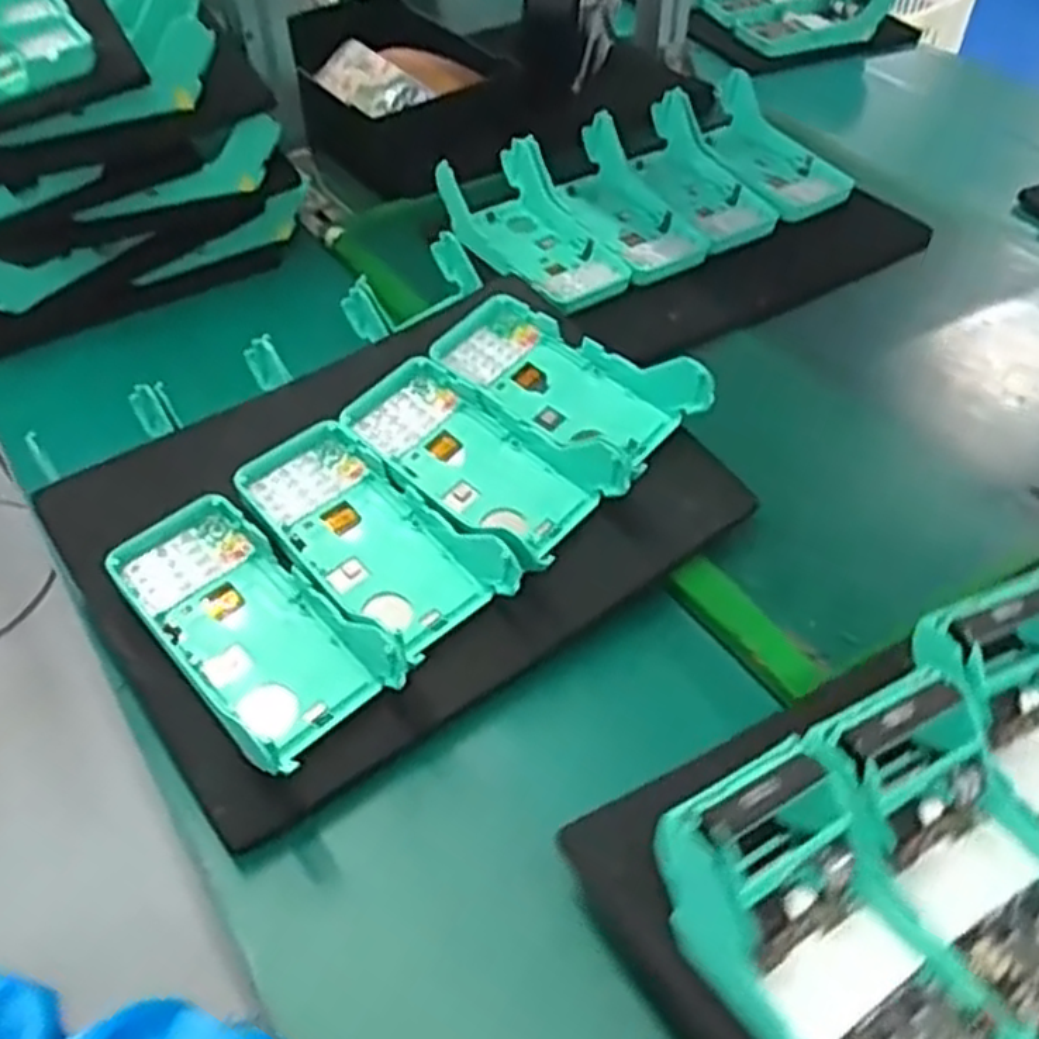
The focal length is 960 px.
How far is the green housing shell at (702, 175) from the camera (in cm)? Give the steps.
Endpoints: (654, 103), (758, 238)
Physical span ≈ 14.4 cm
Apparent span = sqrt((758 - 654)^2 + (238 - 103)^2) = 170 px
Distance from the camera = focal length * physical span / apparent span = 960 * 14.4 / 170 = 81.3 cm
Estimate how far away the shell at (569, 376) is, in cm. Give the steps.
Endpoints: (453, 327), (703, 412)
Physical span ≈ 16.2 cm
Apparent span = sqrt((703 - 453)^2 + (412 - 327)^2) = 264 px
Distance from the camera = focal length * physical span / apparent span = 960 * 16.2 / 264 = 58.9 cm
